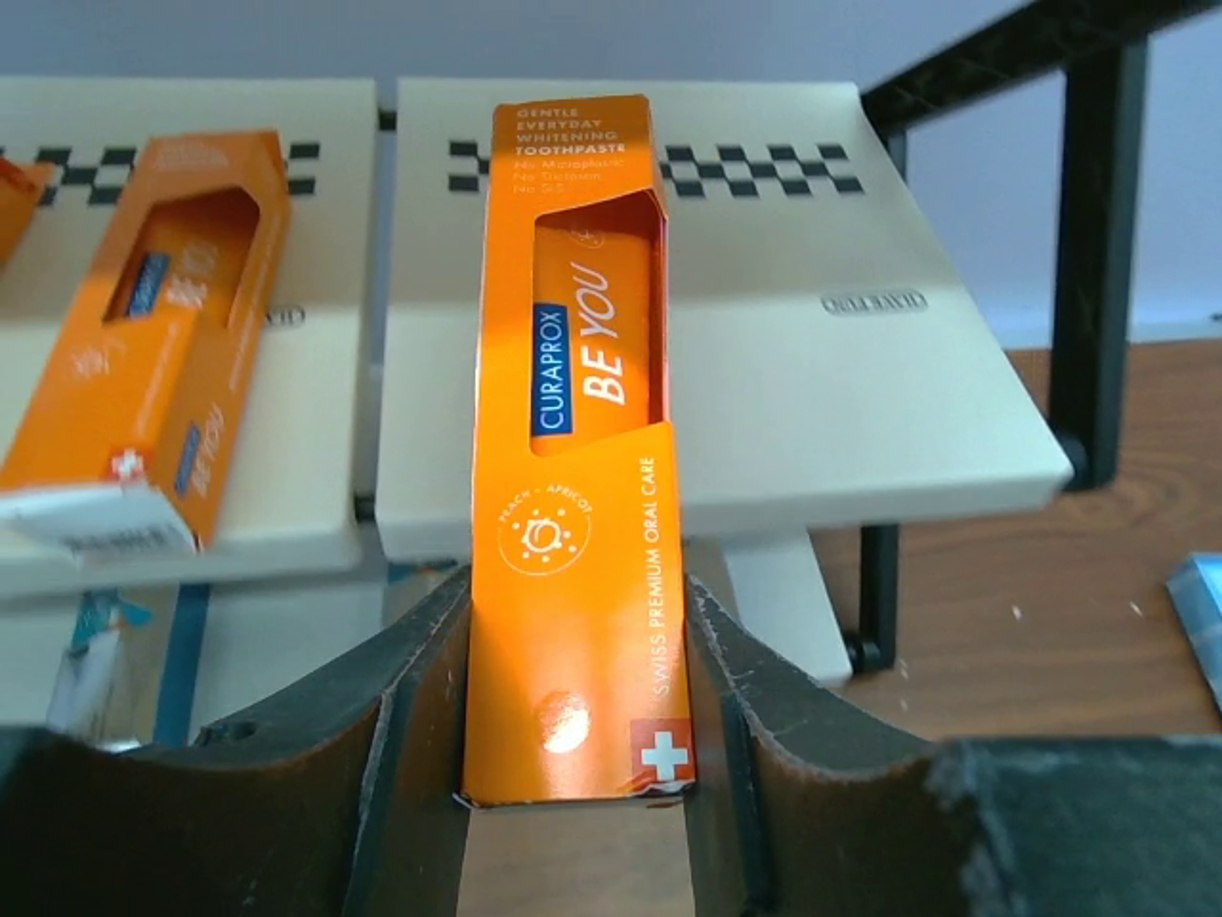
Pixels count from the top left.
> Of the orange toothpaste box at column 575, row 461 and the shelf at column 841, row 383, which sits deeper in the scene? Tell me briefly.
Probably the shelf.
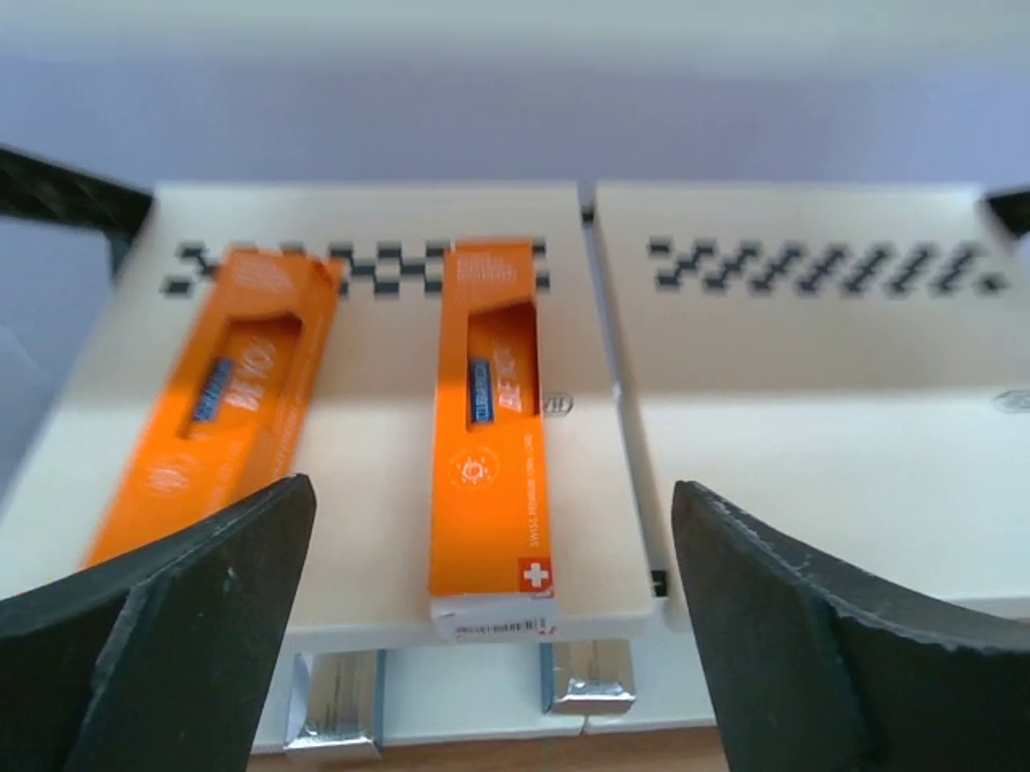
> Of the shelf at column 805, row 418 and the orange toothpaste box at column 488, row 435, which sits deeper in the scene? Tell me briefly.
Probably the shelf.
